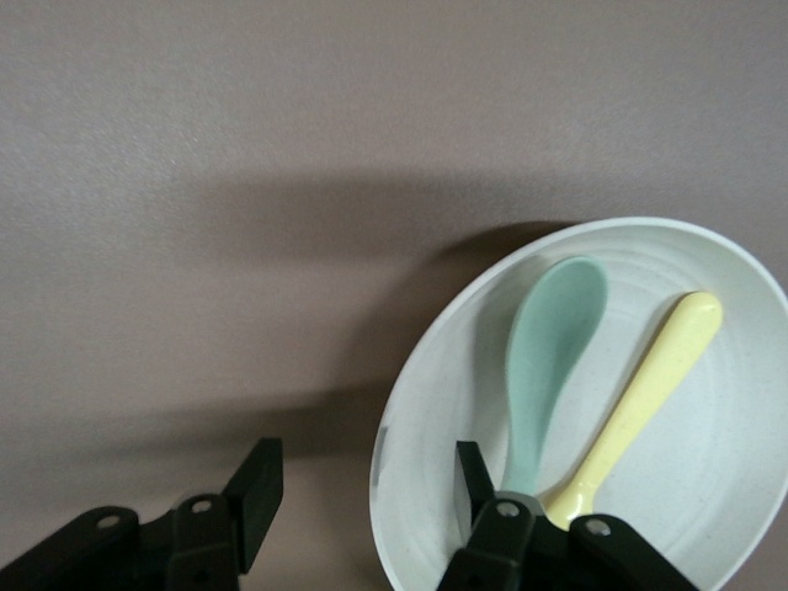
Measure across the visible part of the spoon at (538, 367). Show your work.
True span ≈ 7.8 cm
Edge pixels: (508, 446), (581, 256)
Span in pixels = √((581 − 508)² + (446 − 256)²) = 204 px
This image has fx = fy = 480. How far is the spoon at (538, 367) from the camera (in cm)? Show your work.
Distance from the camera = focal length × true span ÷ span in pixels = 480 × 7.8 ÷ 204 = 18.4 cm
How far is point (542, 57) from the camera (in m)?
0.180
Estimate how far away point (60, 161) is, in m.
0.151
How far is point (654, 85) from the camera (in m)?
0.193
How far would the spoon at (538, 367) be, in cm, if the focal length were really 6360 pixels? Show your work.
Distance from the camera = focal length × true span ÷ span in pixels = 6360 × 7.8 ÷ 204 = 243.2 cm
